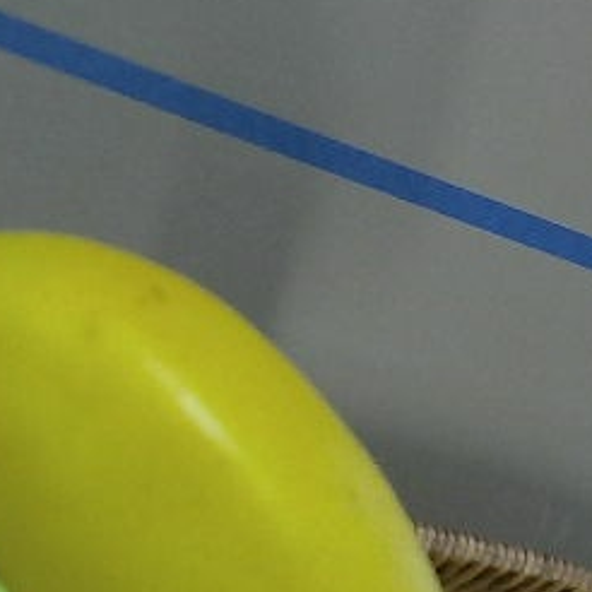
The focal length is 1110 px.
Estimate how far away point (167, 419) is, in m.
0.102
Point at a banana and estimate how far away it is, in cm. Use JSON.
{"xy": [212, 564], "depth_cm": 9.9}
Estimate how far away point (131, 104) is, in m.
0.322
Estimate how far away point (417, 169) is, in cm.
34.4
